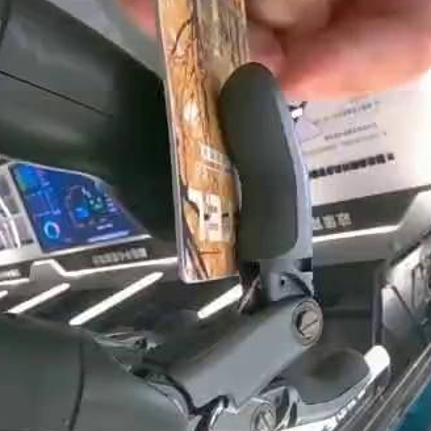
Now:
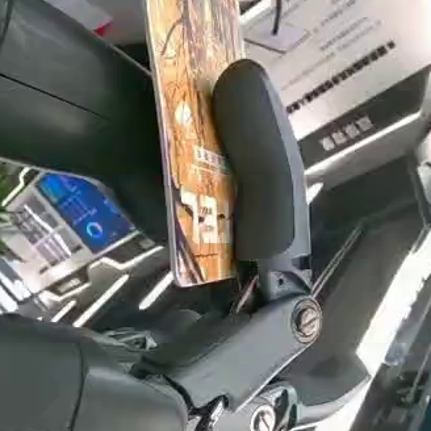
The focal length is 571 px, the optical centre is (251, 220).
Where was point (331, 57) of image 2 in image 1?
[333, 148]
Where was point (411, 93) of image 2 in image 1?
[395, 207]
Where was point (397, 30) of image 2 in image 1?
[399, 146]
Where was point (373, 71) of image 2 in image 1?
[367, 175]
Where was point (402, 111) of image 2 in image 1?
[382, 219]
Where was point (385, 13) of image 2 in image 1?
[394, 127]
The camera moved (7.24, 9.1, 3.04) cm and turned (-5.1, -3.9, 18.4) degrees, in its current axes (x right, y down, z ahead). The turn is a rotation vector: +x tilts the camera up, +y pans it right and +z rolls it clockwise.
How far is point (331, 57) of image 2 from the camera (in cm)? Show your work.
Match in image 1: (333, 148)
Lens distortion: small
Without the rotation = (333, 148) rotated by (5.1, 3.9, -18.4) degrees = (338, 66)
Disparity in y = 66 - 57 = 9 px, too small to triangulate
Depth by eye ≈ 574.6 cm
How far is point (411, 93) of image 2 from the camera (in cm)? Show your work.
Match in image 1: (395, 207)
Lens distortion: small
Without the rotation = (395, 207) rotated by (5.1, 3.9, -18.4) degrees = (418, 103)
Disparity in y = 103 - 93 = 10 px
Pixels from centre = 103 - 220 = -117 px
Depth = (focal length * move down - pixels from centre * move ahead) / disparity = (571 * 9.1 - (-117) * 3.04) / 10 = (5196.1 - (-355.68)) / 10 = 5551.78 / 10 = 555.2 cm
